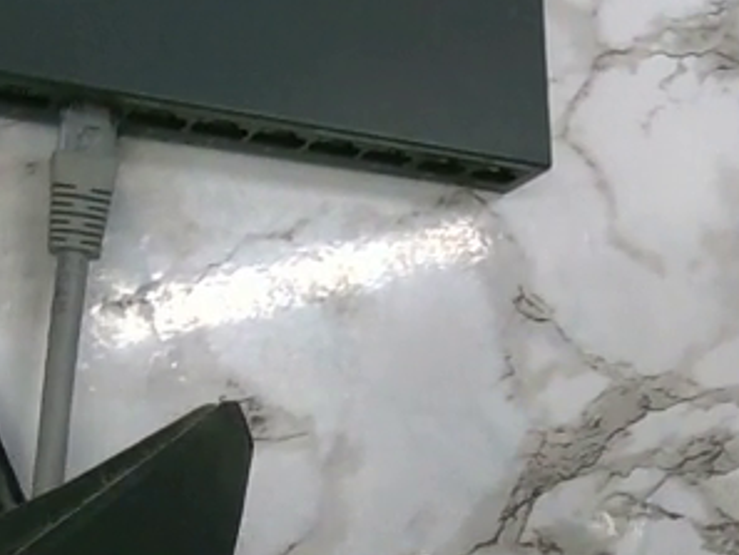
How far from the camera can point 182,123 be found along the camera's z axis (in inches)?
9.64

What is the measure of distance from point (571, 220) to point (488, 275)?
36 mm

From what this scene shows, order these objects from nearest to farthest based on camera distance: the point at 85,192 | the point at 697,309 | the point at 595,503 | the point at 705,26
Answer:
the point at 85,192 → the point at 595,503 → the point at 697,309 → the point at 705,26

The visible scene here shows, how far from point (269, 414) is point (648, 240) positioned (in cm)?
13.7

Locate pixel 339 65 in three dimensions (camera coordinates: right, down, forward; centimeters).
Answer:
(-0.6, -5.2, 25.0)

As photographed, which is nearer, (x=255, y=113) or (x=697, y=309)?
(x=255, y=113)

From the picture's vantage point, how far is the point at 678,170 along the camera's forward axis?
12.58 inches

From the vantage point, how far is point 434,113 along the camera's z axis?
0.257m

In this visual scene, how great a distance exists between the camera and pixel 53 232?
22.4cm

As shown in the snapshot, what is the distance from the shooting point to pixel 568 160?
0.302 m

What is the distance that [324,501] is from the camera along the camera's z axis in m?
0.249

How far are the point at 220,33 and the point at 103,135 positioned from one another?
0.036 meters

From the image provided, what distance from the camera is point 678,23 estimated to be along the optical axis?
33.5 centimetres

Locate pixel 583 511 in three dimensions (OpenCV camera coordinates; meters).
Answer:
(0.062, 0.068, 0.276)

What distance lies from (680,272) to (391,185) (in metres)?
0.104

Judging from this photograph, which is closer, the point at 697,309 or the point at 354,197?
the point at 354,197

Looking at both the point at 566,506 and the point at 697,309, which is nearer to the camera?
the point at 566,506

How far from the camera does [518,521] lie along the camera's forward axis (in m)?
0.267

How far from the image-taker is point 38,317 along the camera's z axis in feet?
0.770

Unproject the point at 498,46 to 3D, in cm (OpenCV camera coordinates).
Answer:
(3.6, -6.3, 27.0)

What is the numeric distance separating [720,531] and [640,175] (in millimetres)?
118

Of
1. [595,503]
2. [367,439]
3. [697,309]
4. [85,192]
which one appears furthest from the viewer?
[697,309]

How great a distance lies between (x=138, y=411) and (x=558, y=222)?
0.134 metres
